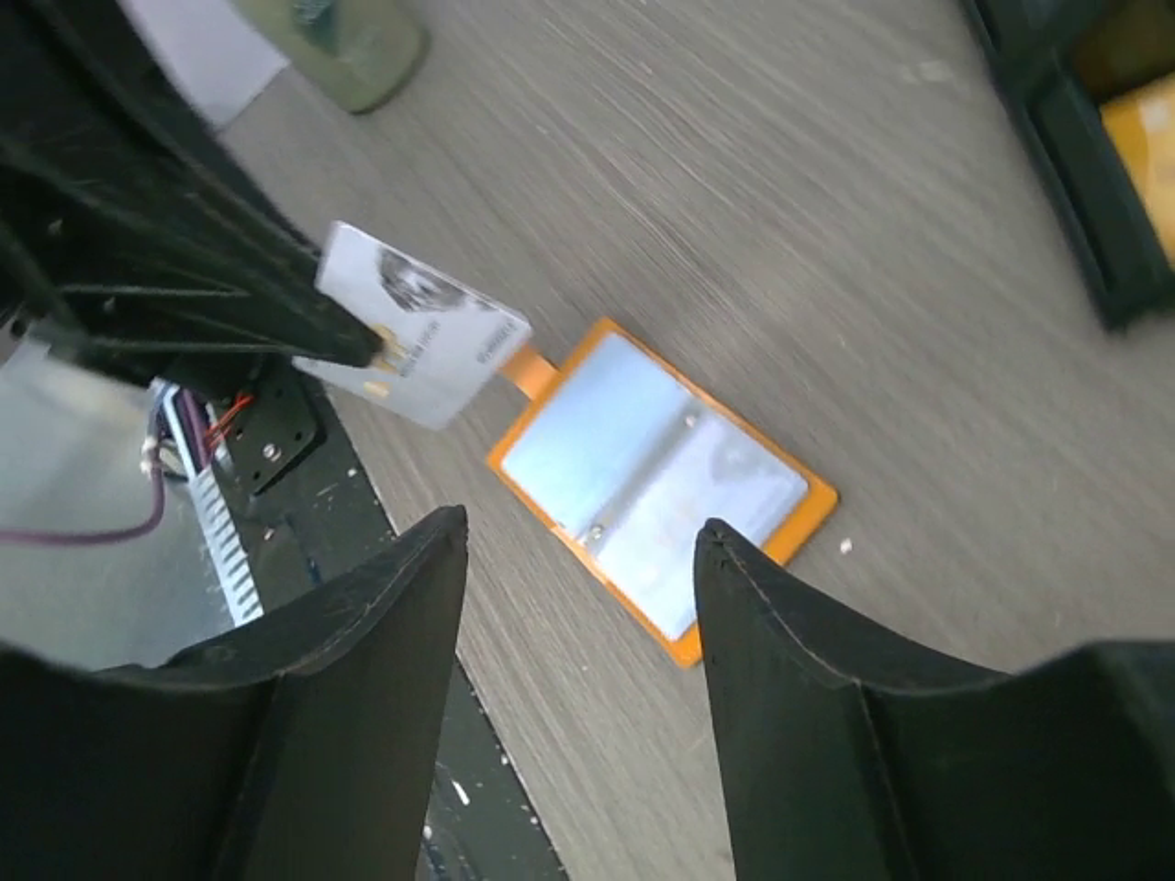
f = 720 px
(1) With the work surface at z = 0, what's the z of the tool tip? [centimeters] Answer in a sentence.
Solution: The drop is 19.5 centimetres.
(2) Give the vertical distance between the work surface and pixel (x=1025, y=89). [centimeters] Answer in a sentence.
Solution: Its height is 3.5 centimetres.
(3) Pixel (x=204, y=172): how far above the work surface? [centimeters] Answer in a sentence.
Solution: It's 23.4 centimetres up.
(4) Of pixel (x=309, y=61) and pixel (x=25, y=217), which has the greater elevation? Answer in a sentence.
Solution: Pixel (x=25, y=217) is higher.
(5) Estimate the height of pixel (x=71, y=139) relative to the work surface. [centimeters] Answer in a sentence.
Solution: It's 26.0 centimetres up.
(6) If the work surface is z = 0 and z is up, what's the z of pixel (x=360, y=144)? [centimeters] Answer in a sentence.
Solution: It's 0.0 centimetres up.
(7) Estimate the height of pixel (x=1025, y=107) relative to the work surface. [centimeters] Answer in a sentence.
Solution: It's 3.2 centimetres up.
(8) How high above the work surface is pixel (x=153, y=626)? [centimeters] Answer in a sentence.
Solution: It's 0.0 centimetres up.
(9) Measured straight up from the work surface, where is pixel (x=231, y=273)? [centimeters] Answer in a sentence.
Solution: It's 21.8 centimetres up.
